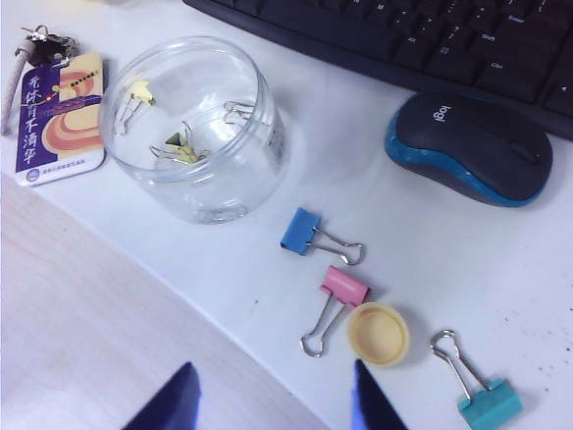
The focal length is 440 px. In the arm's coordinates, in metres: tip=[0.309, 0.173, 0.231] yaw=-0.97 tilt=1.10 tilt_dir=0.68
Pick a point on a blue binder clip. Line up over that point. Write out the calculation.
Blue binder clip: pixel (304, 226)
Going straight down, the gripper lands at: (346, 423)
Gap right in the picture ≈ -0.024 m
Gap up in the picture ≈ 0.105 m
Picture right, in the arm's axes = (cos(yaw), sin(yaw)) = (cos(-0.97), sin(-0.97)) = (0.565, -0.825)
Picture up, in the arm's axes = (-sin(yaw), cos(yaw)) = (0.825, 0.565)
Move = gap right × picture right + gap up × picture up = -0.024 × (0.565, -0.825) + 0.105 × (0.825, 0.565) = (0.073, 0.079) m
Target = tip + move = (0.309, 0.173) + (0.073, 0.079) = (0.382, 0.252) m
Length of the move = √(0.073² + 0.079²) = 0.108 m
Lined up before the move (within 0.02 m)? 0.108 ≥ 0.02, so no
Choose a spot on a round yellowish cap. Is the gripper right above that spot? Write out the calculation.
Round yellowish cap: pixel (378, 332)
Going straight down, the gripper lands at: (346, 423)
Gap right in the picture ≈ 0.018 m
Gap up in the picture ≈ 0.044 m
Picture right, in the arm's axes = (cos(yaw), sin(yaw)) = (cos(-0.97), sin(-0.97)) = (0.565, -0.825)
Picture up, in the arm's axes = (-sin(yaw), cos(yaw)) = (0.825, 0.565)
Move = gap right × picture right + gap up × picture up = 0.018 × (0.565, -0.825) + 0.044 × (0.825, 0.565) = (0.046, 0.010) m
Target = tip + move = (0.309, 0.173) + (0.046, 0.010) = (0.355, 0.183) m
Length of the move = √(0.046² + 0.010²) = 0.047 m
Lined up (within 0.02 m)? 0.047 ≥ 0.02, so no
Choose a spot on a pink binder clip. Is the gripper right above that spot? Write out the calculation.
Pink binder clip: pixel (338, 285)
Going straight down, the gripper lands at: (346, 423)
Gap right in the picture ≈ -0.003 m
Gap up in the picture ≈ 0.068 m
Picture right, in the arm's axes = (cos(yaw), sin(yaw)) = (cos(-0.97), sin(-0.97)) = (0.565, -0.825)
Picture up, in the arm's axes = (-sin(yaw), cos(yaw)) = (0.825, 0.565)
Move = gap right × picture right + gap up × picture up = -0.003 × (0.565, -0.825) + 0.068 × (0.825, 0.565) = (0.054, 0.041) m
Target = tip + move = (0.309, 0.173) + (0.054, 0.041) = (0.363, 0.214) m
Length of the move = √(0.054² + 0.041²) = 0.068 m
Lined up (within 0.02 m)? 0.068 ≥ 0.02, so no
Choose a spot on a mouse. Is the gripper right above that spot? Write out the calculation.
Mouse: pixel (476, 145)
Going straight down, the gripper lands at: (346, 423)
Gap right in the picture ≈ 0.077 m
Gap up in the picture ≈ 0.136 m
Picture right, in the arm's axes = (cos(yaw), sin(yaw)) = (cos(-0.97), sin(-0.97)) = (0.565, -0.825)
Picture up, in the arm's axes = (-sin(yaw), cos(yaw)) = (0.825, 0.565)
Move = gap right × picture right + gap up × picture up = 0.077 × (0.565, -0.825) + 0.136 × (0.825, 0.565) = (0.156, 0.013) m
Target = tip + move = (0.309, 0.173) + (0.156, 0.013) = (0.465, 0.186) m
Length of the move = √(0.156² + 0.013²) = 0.157 m
Lined up (within 0.02 m)? 0.157 ≥ 0.02, so no
